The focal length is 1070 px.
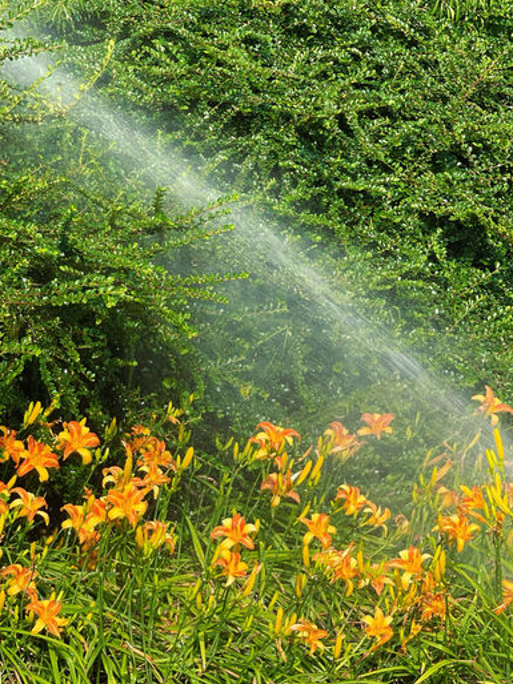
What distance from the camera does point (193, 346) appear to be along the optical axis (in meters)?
3.52

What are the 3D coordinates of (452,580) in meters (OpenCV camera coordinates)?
(0.57, 0.69, 3.17)

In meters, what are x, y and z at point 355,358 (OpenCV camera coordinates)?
(0.34, 0.06, 3.68)

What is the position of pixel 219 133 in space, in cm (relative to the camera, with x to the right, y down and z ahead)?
(-15, -85, 431)

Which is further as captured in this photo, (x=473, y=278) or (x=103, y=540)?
(x=473, y=278)

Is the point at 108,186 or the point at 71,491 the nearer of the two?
the point at 71,491

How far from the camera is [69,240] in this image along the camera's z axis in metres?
3.18

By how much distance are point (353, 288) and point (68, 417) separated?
112cm

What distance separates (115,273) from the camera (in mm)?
3119

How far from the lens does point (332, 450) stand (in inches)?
125

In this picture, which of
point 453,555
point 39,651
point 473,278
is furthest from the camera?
point 473,278

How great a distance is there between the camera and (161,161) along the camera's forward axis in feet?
13.6

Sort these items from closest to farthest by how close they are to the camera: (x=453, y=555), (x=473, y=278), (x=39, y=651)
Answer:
1. (x=39, y=651)
2. (x=453, y=555)
3. (x=473, y=278)

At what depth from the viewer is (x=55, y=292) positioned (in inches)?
121

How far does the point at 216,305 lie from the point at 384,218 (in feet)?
2.82

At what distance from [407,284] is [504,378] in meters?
0.47

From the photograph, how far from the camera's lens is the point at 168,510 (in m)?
3.42

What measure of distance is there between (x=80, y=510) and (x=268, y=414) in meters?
0.91

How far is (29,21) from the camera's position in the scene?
5.30 meters

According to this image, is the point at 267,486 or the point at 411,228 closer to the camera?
the point at 267,486

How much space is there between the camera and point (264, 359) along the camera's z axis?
368 cm

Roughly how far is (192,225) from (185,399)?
1.78 feet

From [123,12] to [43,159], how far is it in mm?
1330
